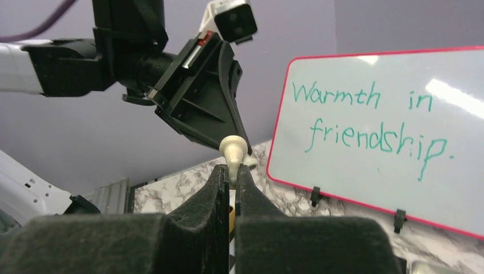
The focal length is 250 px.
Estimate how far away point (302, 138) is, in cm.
55.4
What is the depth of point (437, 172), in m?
0.403
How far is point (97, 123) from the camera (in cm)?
64.4
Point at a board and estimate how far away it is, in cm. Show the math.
Location: (378, 136)
Endpoints: (375, 53), (375, 208)
Size in the image = 208 - 53 = 155 px
Real size ≈ 29.9 cm
Depth = focal length × real size / size in the image = 250 × 29.9 / 155 = 48.2 cm
